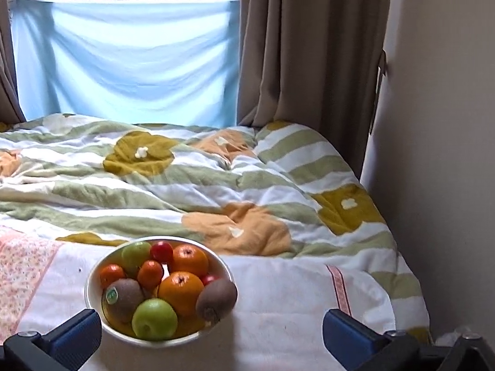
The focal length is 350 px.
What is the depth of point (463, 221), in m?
0.80
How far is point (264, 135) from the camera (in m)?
1.35
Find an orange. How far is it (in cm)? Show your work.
Pixel: (190, 258)
Edge pixels: (172, 256), (208, 263)
Span in the image = sqrt((208 - 172)**2 + (263 - 256)**2) = 37 px
True span ~ 5.1 cm
Depth = focal length * true span / span in the image = 350 * 5.1 / 37 = 48.2 cm
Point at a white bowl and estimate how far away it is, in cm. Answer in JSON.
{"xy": [218, 266], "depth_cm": 49.7}
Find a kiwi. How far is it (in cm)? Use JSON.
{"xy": [123, 296], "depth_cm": 41.8}
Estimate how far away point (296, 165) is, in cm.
118.8
